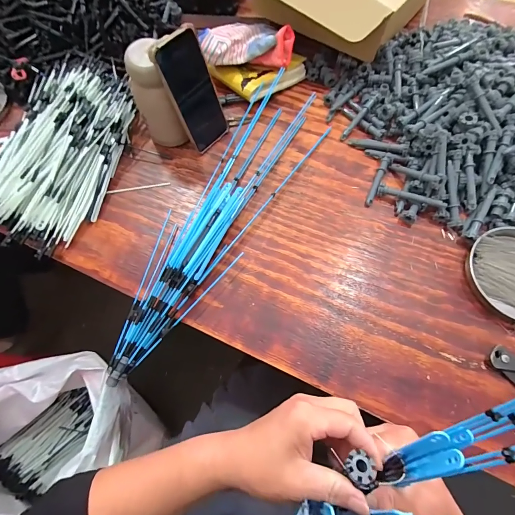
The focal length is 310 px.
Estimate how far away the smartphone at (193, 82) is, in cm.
47.5
